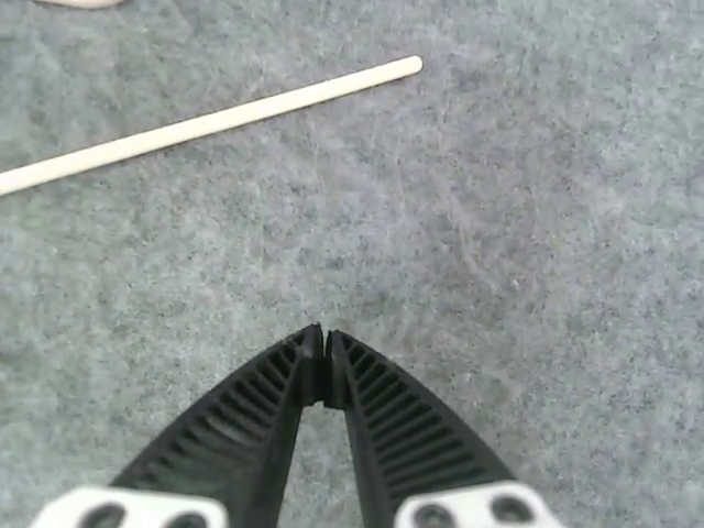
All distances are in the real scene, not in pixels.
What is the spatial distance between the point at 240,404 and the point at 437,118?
0.401ft

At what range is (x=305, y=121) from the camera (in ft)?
0.547

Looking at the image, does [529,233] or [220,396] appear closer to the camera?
[220,396]

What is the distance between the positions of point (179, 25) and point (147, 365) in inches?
4.27

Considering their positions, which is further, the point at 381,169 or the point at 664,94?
the point at 664,94

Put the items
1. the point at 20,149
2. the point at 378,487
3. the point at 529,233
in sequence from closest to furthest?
the point at 378,487, the point at 20,149, the point at 529,233

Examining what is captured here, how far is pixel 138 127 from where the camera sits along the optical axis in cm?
15.6

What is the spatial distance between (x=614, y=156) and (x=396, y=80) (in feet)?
0.285

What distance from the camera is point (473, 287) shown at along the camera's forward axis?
16.9cm

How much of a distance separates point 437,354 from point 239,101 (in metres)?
0.105

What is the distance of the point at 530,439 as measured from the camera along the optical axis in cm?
16.5

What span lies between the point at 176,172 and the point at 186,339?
0.052m

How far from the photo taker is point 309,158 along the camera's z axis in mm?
165

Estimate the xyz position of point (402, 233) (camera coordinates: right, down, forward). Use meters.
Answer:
(0.018, -0.008, 0.167)

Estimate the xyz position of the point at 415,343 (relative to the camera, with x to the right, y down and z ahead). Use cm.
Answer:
(2.2, 2.8, 16.3)

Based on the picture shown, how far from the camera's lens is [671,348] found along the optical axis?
18.1 cm

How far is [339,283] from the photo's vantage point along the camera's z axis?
161 mm

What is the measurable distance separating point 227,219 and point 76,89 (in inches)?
2.38

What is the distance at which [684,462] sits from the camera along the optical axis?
17.6 centimetres

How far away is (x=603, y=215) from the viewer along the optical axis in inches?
7.21

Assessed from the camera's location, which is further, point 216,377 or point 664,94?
point 664,94

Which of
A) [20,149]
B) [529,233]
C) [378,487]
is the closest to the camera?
[378,487]

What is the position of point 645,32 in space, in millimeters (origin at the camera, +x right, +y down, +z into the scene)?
(118, -90, 199)
